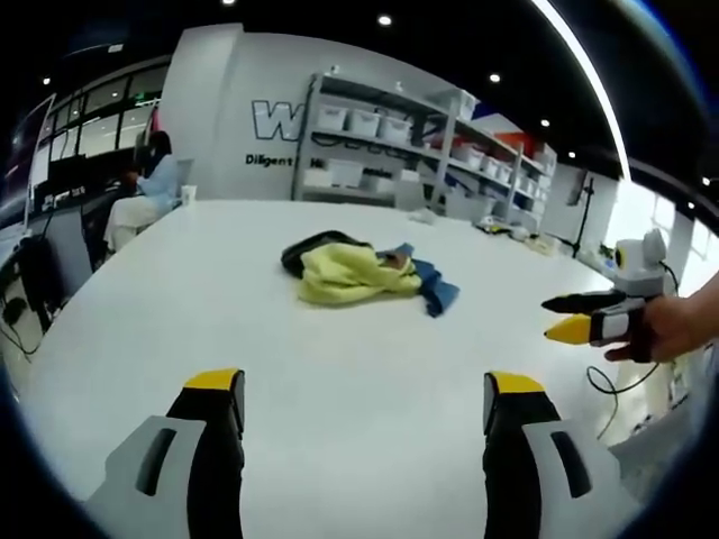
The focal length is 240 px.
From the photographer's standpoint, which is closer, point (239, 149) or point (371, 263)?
point (371, 263)

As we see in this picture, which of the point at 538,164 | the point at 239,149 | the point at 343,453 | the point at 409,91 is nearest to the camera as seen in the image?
the point at 343,453

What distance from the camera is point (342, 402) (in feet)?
0.632

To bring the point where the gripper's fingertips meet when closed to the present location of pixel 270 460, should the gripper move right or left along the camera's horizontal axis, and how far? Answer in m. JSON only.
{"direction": "left", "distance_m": 0.068}

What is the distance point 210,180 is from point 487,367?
279.1 centimetres

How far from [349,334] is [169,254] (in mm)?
412

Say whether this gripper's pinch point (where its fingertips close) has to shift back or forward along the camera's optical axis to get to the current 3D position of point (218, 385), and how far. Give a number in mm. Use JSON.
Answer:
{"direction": "back", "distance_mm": 47}

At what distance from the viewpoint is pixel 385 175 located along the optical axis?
288.8cm

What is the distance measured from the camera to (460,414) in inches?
7.49

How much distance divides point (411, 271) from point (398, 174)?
2.317 meters

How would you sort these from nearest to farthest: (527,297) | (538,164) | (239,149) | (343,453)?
(343,453) < (527,297) < (239,149) < (538,164)

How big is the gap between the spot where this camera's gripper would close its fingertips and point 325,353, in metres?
0.137

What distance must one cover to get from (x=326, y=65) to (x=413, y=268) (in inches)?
113.70

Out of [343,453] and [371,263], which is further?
[371,263]

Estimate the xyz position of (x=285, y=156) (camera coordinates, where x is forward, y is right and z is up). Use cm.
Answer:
(234.0, -87.0, 124.6)

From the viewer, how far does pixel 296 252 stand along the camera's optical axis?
392 millimetres

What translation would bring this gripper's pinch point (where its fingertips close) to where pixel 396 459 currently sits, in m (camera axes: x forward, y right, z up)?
(0.020, 0.028, -0.102)

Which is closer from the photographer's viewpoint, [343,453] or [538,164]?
[343,453]

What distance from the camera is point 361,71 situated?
2.166 metres

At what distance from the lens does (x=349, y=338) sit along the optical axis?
0.279 meters

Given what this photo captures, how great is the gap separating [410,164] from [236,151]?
218.3 cm

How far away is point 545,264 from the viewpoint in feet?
2.811

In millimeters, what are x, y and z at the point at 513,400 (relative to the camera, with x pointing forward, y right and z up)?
(72, 61, -54)

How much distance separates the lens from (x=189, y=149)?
5.778 feet

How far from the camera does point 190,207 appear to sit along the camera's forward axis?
0.715 m

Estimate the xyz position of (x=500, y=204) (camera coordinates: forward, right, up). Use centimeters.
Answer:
(323.7, 215.3, 101.2)

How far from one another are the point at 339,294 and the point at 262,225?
42.8 centimetres
